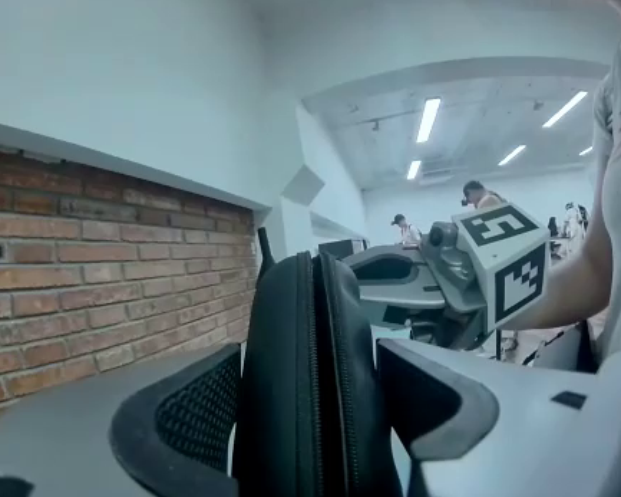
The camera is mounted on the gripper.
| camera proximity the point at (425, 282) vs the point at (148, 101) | the point at (425, 282) |
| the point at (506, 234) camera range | 13.2 centimeters |
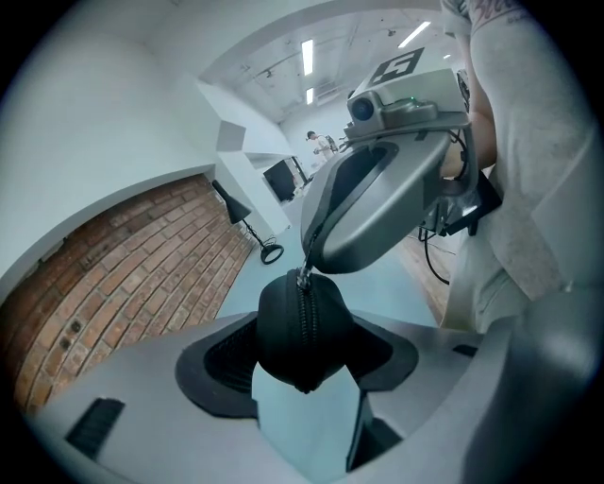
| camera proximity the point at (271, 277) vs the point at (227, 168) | the point at (271, 277) |
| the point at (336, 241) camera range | 5.6 centimeters |
